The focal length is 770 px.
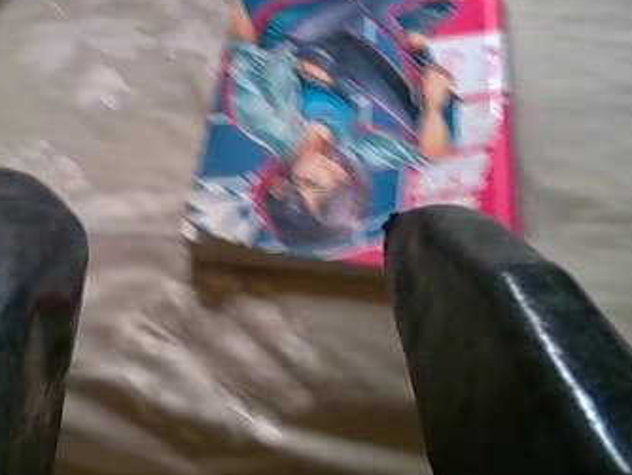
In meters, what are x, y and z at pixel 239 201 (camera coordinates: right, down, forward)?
(-0.034, -0.016, 0.327)

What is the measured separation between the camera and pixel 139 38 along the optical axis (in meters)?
0.380

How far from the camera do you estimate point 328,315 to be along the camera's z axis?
0.321 meters

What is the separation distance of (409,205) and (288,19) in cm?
12.0

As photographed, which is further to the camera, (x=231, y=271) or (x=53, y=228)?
(x=231, y=271)

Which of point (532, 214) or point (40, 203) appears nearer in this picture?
point (40, 203)

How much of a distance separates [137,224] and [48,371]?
0.262 meters

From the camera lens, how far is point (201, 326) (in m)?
0.314

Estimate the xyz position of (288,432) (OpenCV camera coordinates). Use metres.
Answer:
(-0.012, 0.078, 0.309)

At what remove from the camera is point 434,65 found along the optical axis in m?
0.381

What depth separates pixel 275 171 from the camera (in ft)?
1.105

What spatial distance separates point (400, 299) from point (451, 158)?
0.255 m

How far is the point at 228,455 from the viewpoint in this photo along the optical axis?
1.005 feet

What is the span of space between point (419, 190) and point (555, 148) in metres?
0.080

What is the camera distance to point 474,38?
395 mm

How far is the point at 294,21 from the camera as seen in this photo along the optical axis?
0.383 m

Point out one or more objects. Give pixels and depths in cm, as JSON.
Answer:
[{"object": "comic book", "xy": [358, 101], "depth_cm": 36.3}]
